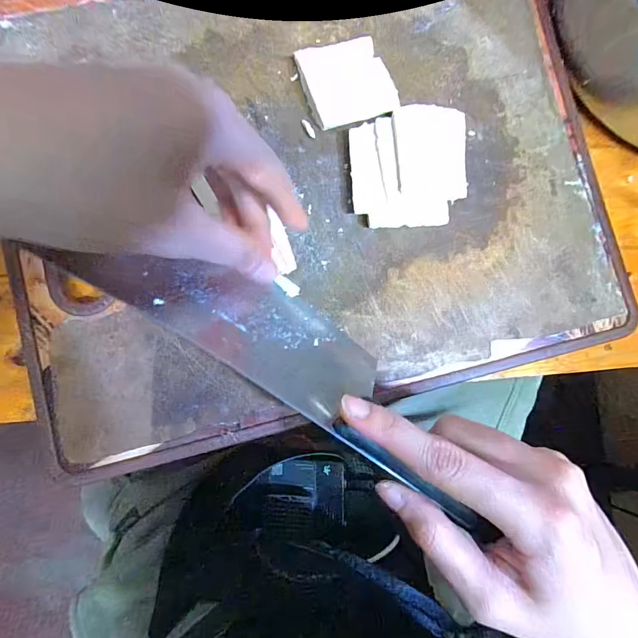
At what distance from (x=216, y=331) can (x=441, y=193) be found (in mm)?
172

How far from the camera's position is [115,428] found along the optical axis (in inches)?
8.79

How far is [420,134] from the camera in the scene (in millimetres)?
244

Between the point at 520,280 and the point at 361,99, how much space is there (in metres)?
0.155

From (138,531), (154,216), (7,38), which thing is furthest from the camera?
(138,531)

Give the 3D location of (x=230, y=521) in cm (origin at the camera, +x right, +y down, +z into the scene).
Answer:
(-7.6, 17.3, 33.8)

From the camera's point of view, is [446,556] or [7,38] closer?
[446,556]

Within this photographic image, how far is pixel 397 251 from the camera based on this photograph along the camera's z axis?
251 mm

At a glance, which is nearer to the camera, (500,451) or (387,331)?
(500,451)

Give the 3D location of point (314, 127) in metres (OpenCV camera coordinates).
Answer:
(-0.003, -0.121, 0.250)

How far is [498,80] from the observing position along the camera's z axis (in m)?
0.268

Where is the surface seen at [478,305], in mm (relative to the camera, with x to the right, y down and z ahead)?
(102, -9, 254)

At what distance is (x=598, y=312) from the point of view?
0.851ft

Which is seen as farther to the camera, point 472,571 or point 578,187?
point 578,187

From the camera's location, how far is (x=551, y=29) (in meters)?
0.273

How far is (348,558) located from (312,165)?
260 mm

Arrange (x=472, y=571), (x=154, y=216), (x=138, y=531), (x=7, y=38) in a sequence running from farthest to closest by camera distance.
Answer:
(x=138, y=531)
(x=7, y=38)
(x=472, y=571)
(x=154, y=216)

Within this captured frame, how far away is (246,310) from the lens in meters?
0.178

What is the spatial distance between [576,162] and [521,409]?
12.01 inches

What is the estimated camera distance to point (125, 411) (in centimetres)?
22.5

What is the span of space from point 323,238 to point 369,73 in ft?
0.364

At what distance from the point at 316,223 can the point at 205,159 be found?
0.119m

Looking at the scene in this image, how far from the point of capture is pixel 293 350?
0.180m
